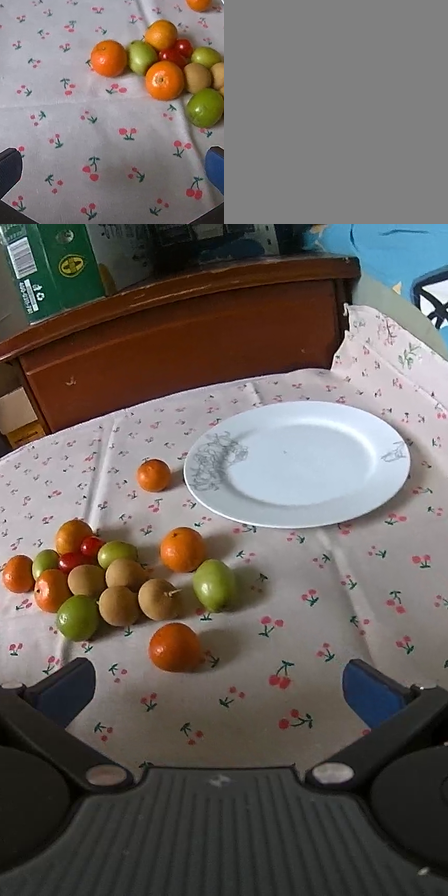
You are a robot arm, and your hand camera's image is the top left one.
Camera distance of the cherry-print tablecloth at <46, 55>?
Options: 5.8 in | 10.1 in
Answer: 10.1 in
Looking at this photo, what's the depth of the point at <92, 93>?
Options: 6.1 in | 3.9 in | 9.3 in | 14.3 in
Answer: 9.3 in
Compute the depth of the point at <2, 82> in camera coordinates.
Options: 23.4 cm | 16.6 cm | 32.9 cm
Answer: 23.4 cm
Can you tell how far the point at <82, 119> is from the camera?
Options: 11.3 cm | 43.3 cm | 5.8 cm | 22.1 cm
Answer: 22.1 cm
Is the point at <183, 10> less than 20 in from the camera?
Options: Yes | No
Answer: Yes
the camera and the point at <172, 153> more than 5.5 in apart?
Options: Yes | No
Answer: Yes
